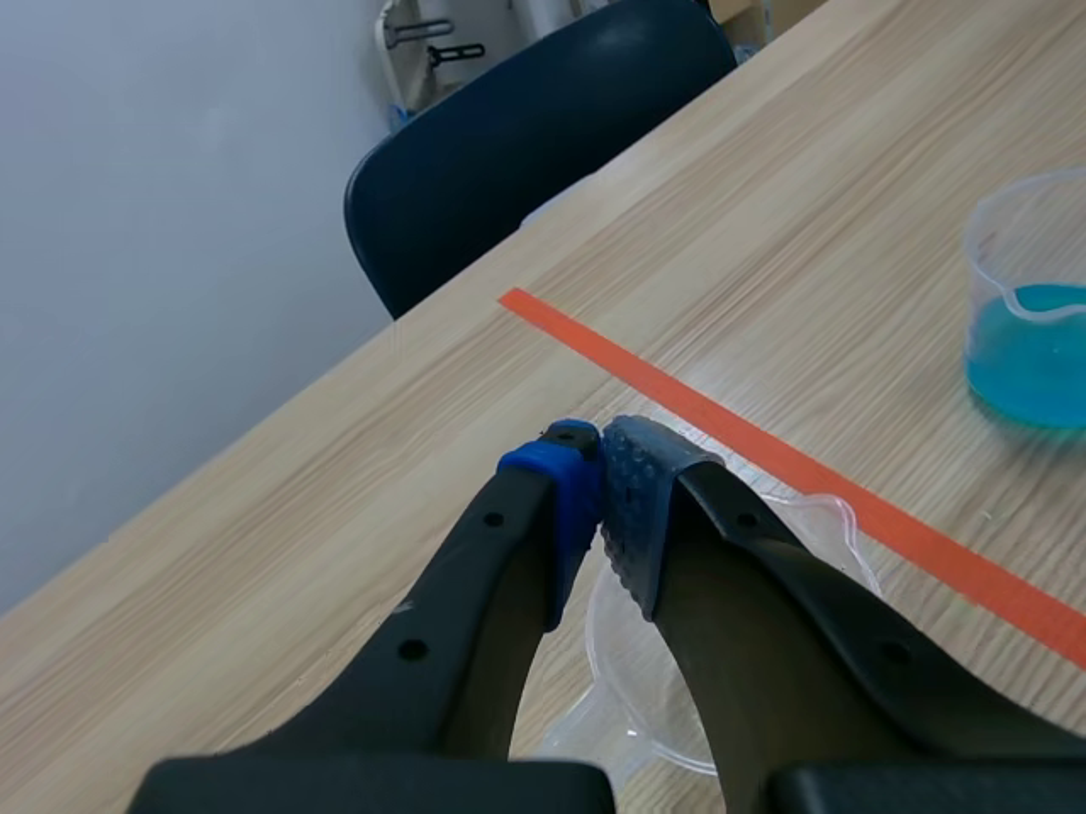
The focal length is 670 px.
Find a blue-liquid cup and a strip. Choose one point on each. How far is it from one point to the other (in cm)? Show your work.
Blue-liquid cup: at (1027, 229), depth ≈ 30.5 cm
Strip: at (1039, 614), depth ≈ 25.9 cm
Difference across the image ≈ 16.7 cm
Depth difference = 30.5 − 25.9 = 4.6 cm
Straight-line distance = √(difference across the image² + depth difference²) = √(16.7² + 4.6²) = 17.3 cm
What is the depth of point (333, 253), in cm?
143.1
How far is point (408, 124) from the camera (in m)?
0.598
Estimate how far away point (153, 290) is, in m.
0.911
